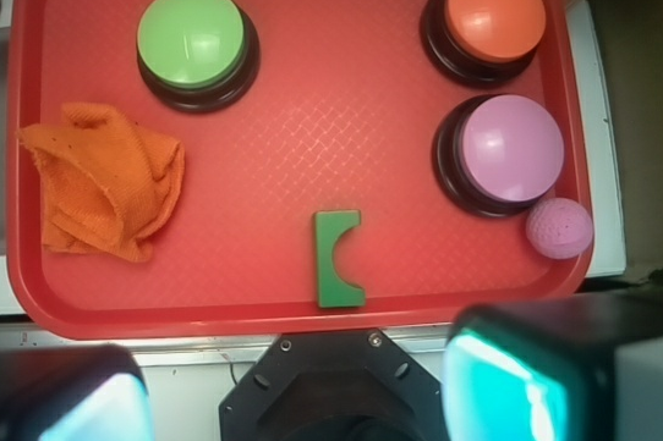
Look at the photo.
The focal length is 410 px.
When the green button and the orange cloth are compared by distance to the camera, the closer is the orange cloth.
The real width of the orange cloth is roughly 3.4 in.
The direct distance between the green button at (193, 38) and the orange cloth at (103, 182) works out to 4.4 in.
